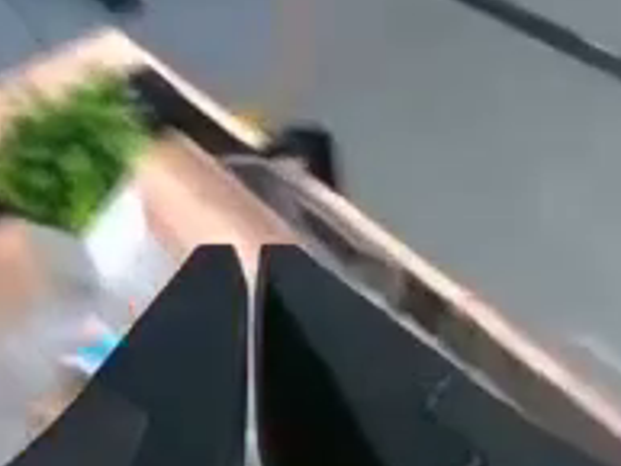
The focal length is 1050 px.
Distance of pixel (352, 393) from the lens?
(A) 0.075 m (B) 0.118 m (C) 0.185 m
A
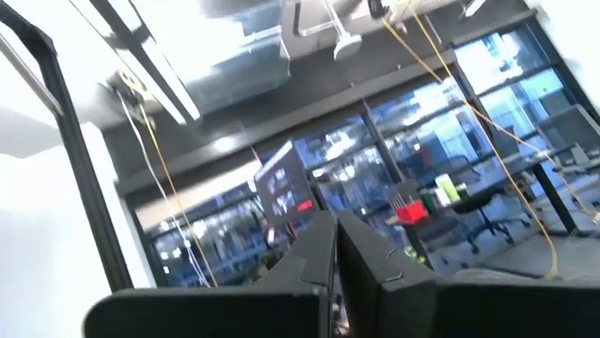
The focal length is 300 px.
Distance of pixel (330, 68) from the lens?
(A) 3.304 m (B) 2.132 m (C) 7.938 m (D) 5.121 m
A
